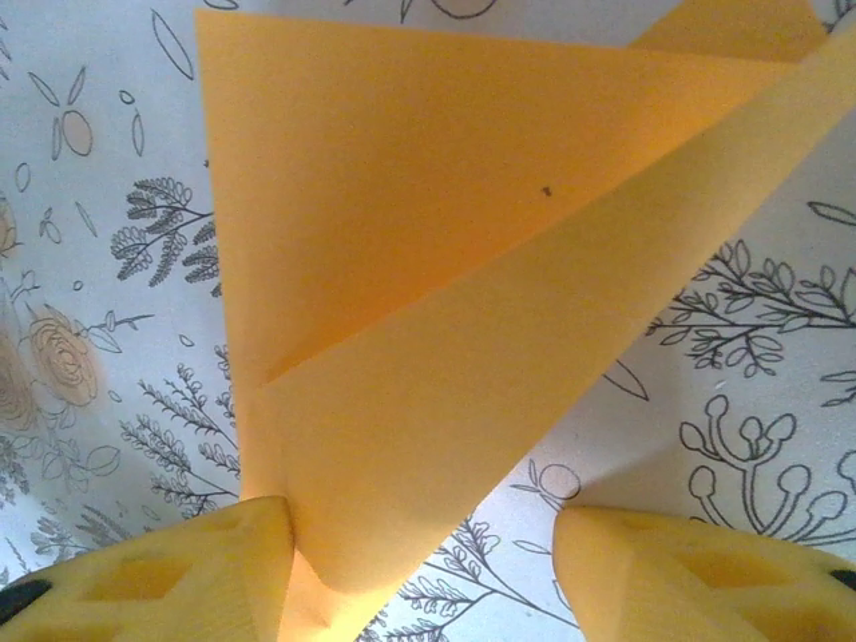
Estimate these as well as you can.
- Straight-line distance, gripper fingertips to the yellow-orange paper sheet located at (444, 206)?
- 55 millimetres.
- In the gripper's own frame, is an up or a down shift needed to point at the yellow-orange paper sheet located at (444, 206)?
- Up.
